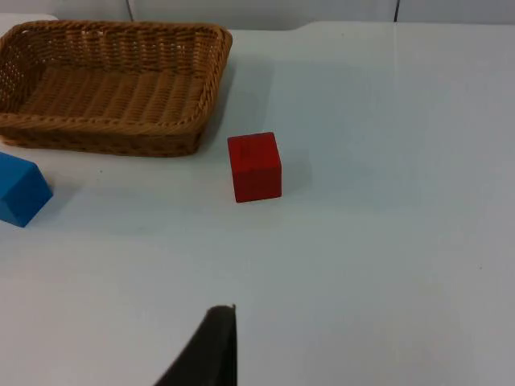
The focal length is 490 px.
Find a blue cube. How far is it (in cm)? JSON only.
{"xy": [20, 190], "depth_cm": 48.2}
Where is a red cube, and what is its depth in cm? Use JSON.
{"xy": [255, 166], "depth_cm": 47.3}
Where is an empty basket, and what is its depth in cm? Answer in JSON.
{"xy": [113, 133], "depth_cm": 50.1}
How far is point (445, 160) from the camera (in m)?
0.528
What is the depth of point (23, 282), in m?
0.459
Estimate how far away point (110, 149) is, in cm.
55.3
